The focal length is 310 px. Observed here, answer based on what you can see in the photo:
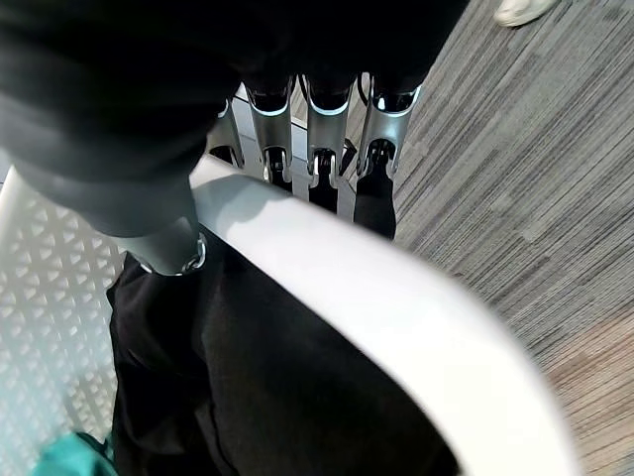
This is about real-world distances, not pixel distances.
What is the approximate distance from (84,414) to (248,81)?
24.7cm

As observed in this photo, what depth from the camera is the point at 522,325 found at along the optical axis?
0.69 metres

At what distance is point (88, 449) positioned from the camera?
208 millimetres

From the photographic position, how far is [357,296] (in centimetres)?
7.1

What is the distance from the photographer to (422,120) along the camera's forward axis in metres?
1.09

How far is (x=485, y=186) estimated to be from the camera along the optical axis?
82.7cm

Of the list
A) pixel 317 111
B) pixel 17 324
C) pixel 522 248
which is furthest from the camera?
pixel 522 248

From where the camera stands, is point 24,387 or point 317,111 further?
point 24,387

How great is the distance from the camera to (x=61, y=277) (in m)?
0.18

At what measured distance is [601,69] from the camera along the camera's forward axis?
24.95 inches

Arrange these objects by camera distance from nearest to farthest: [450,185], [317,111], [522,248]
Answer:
[317,111]
[522,248]
[450,185]

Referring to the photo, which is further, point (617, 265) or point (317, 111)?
point (617, 265)

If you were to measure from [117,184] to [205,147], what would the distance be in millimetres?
19

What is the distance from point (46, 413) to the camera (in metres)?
0.20

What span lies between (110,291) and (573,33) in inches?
40.36

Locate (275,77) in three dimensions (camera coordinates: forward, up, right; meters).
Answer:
(0.072, 0.040, -0.006)

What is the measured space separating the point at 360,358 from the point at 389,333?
22 mm

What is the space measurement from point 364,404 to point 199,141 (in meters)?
0.07

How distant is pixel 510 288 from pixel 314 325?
0.80m

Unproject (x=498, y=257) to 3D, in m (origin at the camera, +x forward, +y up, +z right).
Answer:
(0.766, -0.011, 0.477)

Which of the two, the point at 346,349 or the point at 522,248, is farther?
the point at 522,248

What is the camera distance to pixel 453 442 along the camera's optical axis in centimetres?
6.1

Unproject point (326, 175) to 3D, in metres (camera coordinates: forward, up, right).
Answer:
(0.140, 0.035, 0.011)
